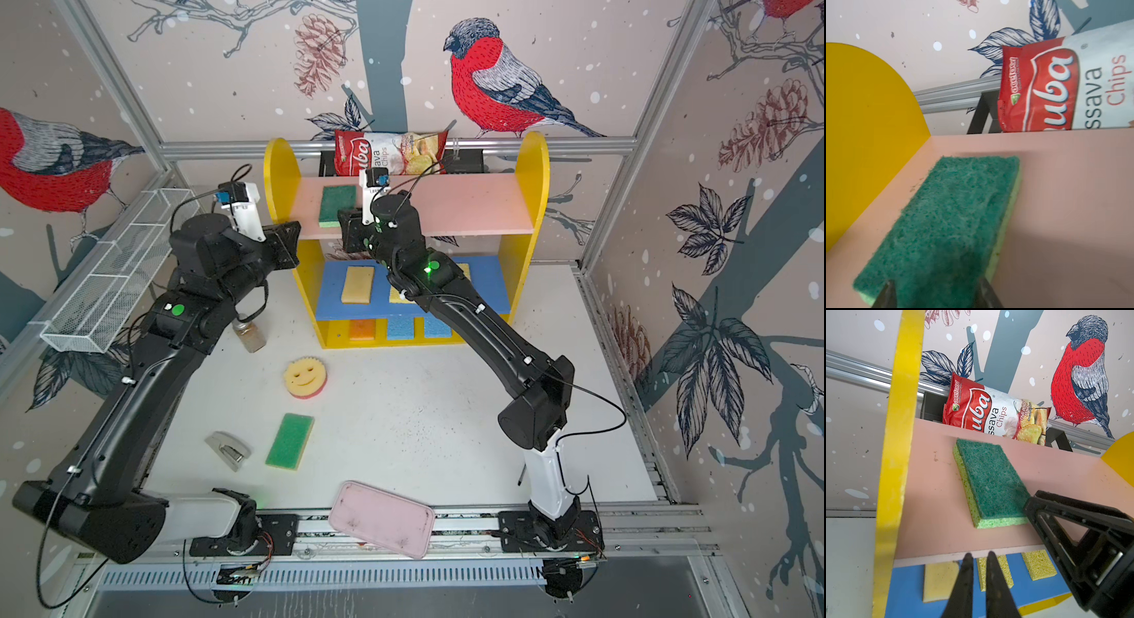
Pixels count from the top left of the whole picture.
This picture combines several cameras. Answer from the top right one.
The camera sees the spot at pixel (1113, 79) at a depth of 239 millimeters.
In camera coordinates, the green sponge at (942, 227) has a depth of 129 millimeters.
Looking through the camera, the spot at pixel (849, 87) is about 176 millimeters away.
